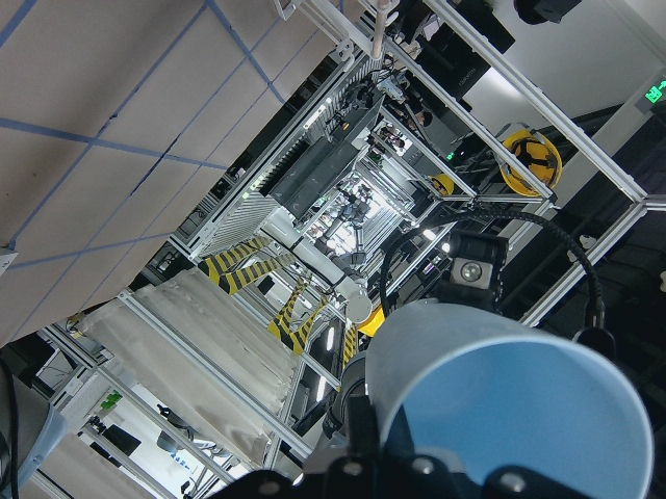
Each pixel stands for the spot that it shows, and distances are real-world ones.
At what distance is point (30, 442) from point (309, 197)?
1.572 metres

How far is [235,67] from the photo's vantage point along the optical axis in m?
0.849

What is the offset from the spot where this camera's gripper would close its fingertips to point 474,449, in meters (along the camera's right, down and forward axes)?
(0.041, 0.019, 0.027)

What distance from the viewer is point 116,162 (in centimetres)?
74.4

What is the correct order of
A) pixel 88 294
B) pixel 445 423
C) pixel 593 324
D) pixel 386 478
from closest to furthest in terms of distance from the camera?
pixel 386 478 → pixel 445 423 → pixel 593 324 → pixel 88 294

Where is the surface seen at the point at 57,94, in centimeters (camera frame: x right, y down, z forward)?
(-29.4, -16.6, 50.8)

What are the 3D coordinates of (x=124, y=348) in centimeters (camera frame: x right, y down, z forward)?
(-102.9, 47.4, 234.9)

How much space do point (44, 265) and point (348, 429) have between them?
83.0 centimetres

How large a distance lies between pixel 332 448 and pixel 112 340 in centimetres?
249.1

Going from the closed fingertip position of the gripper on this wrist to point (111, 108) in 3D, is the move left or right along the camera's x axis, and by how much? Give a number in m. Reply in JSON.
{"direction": "left", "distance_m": 0.299}

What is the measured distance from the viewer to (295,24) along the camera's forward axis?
0.933 meters

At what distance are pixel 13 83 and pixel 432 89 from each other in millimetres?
1628

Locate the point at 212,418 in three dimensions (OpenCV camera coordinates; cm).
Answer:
(-61.5, 83.6, 241.2)

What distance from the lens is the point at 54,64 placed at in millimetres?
472

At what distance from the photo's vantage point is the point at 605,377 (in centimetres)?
13.7

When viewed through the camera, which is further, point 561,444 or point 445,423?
point 445,423

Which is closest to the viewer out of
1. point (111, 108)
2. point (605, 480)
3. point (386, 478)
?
point (386, 478)

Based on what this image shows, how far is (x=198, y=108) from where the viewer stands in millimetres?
848

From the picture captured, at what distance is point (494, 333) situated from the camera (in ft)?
0.426

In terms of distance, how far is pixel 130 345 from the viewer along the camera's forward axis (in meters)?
2.370

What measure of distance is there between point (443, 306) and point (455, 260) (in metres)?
0.032

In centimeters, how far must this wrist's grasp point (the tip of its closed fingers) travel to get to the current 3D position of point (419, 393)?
5.4

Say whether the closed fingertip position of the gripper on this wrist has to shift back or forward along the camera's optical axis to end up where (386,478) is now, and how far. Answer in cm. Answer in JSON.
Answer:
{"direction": "back", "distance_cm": 4.5}

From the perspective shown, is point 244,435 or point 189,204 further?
point 244,435

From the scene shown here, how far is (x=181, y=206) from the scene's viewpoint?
1.238 meters

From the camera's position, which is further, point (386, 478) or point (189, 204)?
point (189, 204)

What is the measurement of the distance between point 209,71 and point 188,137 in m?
0.179
